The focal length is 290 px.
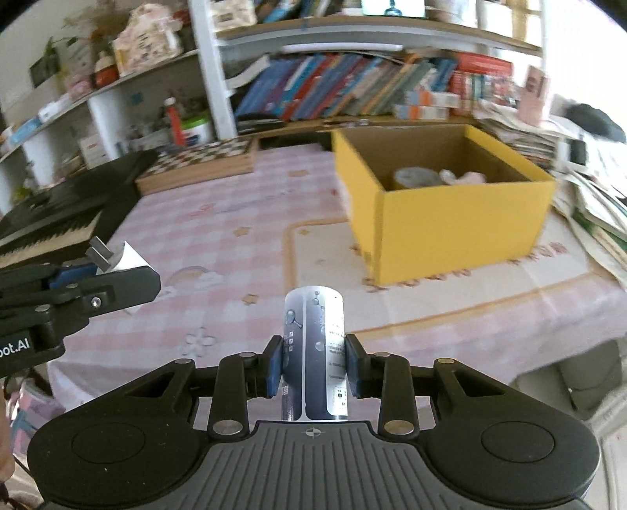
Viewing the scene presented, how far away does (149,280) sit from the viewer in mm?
128

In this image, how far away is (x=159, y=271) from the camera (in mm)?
383

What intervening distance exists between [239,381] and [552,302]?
36.3 centimetres

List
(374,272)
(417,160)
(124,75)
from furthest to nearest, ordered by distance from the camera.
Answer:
(124,75) > (417,160) > (374,272)

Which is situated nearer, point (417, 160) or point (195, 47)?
point (417, 160)

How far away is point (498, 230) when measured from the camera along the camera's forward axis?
11.25 inches

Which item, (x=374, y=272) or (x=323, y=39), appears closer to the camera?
(x=374, y=272)

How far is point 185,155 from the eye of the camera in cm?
62.5

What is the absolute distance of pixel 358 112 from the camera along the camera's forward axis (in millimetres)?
723

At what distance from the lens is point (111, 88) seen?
602mm

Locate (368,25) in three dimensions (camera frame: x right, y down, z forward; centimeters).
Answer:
(14.1, -64.9, 55.8)

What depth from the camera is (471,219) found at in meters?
0.27

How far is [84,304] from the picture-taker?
0.311 ft

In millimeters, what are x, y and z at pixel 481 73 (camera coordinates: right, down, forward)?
(502, -600, 625)

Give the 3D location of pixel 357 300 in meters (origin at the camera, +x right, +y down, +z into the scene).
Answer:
(0.045, 0.031, 0.310)

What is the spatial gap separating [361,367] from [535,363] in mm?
249

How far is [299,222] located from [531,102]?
67.7 cm

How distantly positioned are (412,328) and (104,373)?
34.8 centimetres

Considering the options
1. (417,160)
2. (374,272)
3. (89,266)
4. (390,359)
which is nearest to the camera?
(390,359)

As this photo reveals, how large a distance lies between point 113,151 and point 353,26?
2.656 feet

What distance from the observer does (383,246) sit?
0.920ft

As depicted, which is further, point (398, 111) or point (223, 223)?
point (398, 111)

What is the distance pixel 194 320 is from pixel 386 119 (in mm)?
695
